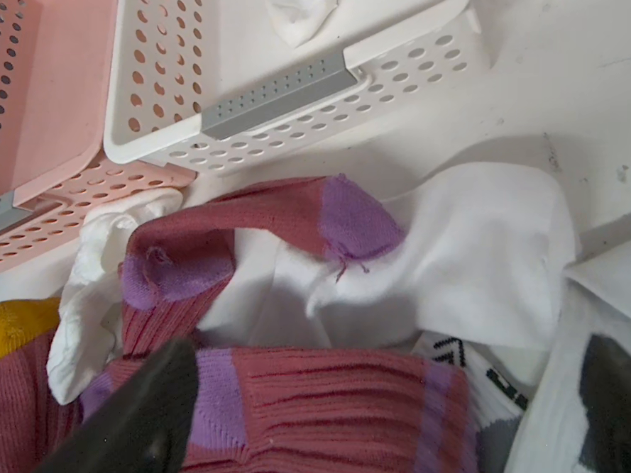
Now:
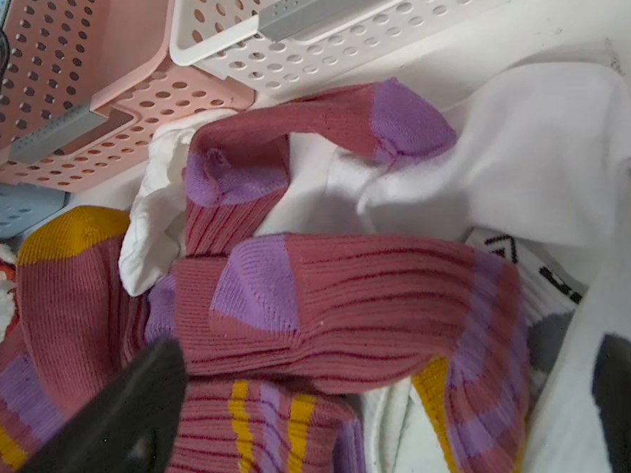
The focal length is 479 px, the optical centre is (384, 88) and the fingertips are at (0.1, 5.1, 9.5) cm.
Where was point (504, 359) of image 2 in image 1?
out of view
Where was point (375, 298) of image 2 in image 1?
[326, 421]
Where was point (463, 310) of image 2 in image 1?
[414, 436]
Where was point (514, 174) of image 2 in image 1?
[460, 271]
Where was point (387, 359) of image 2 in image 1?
out of view
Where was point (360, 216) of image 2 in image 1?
[309, 318]
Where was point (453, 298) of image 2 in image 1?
[405, 422]
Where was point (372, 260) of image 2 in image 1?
[323, 377]
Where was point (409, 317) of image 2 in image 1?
[361, 448]
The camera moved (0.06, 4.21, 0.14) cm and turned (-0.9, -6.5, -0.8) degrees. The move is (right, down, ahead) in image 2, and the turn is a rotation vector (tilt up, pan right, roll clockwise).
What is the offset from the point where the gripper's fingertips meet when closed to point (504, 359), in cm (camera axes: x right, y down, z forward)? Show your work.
Match in image 1: out of view, so can't triangulate
Depth by eye ≈ 17.0 cm
Right of the camera ≈ 4.3 cm
Down from the camera ≈ 9.0 cm
From the fingertips = (right, down, depth) − fingertips = (4.3, 9.0, 17.0) − (0.1, 5.1, 9.5) = (4.2, 3.9, 7.5) cm
Would the fingertips close on that exact spot? no
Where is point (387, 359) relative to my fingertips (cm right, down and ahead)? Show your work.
Match in image 1: out of view, so can't triangulate
Depth by eye ≈ 18.2 cm
Right of the camera ≈ 0.1 cm
Down from the camera ≈ 9.6 cm
From the fingertips = (right, down, depth) − fingertips = (0.1, 9.6, 18.2) − (0.1, 5.1, 9.5) = (0.0, 4.5, 8.7) cm
Would the fingertips close on that exact spot? no
